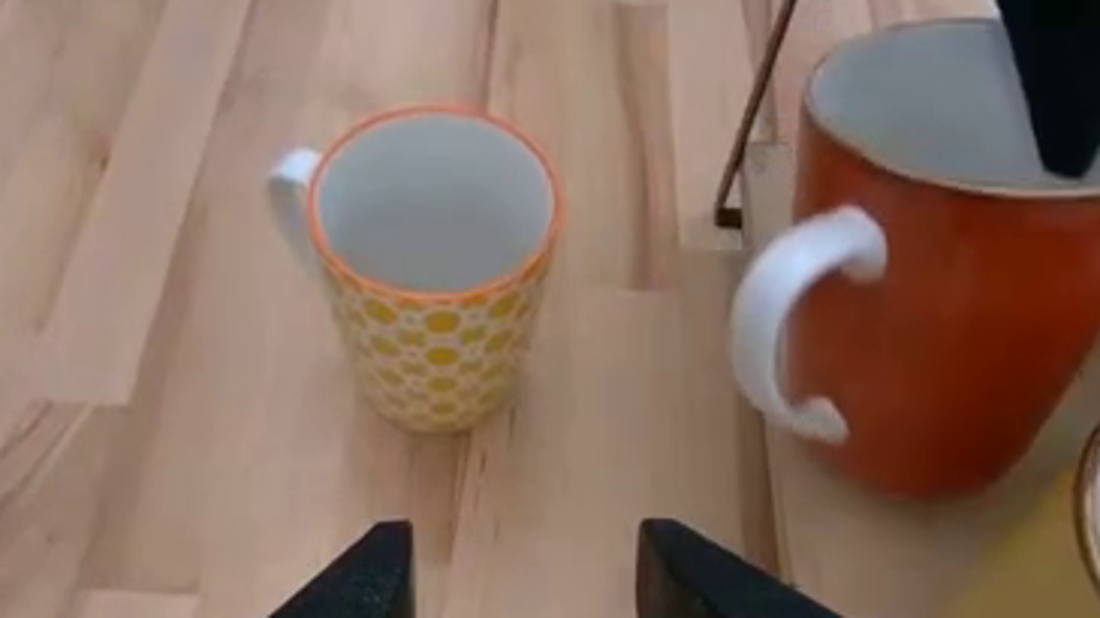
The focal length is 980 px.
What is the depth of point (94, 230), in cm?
45.7
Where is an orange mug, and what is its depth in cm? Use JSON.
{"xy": [923, 305], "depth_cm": 25.4}
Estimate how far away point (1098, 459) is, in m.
0.213
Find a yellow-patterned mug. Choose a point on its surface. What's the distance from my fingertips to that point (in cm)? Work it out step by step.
Where the fingertips would meet: pixel (538, 557), depth ≈ 10.9 cm
Yellow-patterned mug: pixel (423, 212), depth ≈ 36.8 cm
Forward = object depth - fingertip depth = 36.8 - 10.9 = 25.9 cm
Right of the fingertips ≈ -1.8 cm
Down from the fingertips ≈ -8.5 cm
Distance = √(forward² + right² + down²) = √(25.9² + (-1.8)² + (-8.5)²) = 27.3 cm
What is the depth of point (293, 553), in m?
0.373
